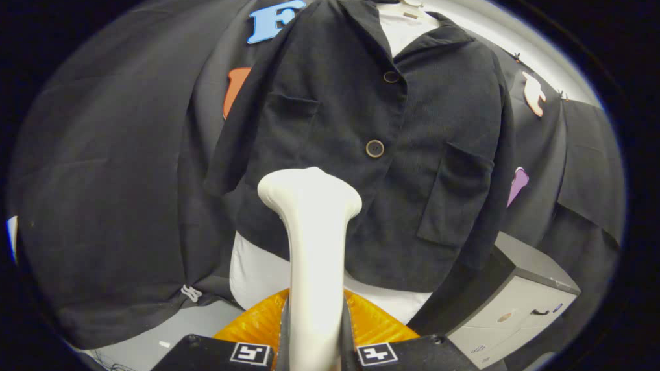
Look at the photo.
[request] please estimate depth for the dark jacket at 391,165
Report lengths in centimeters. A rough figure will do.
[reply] I'd say 26 centimeters.
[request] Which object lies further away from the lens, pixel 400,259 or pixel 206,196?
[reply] Farther: pixel 206,196
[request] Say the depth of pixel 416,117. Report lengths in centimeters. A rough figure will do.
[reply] Roughly 25 centimeters from the viewpoint.
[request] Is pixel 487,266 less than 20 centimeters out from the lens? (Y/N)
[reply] N
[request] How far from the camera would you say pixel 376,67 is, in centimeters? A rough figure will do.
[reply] 25 centimeters, roughly.
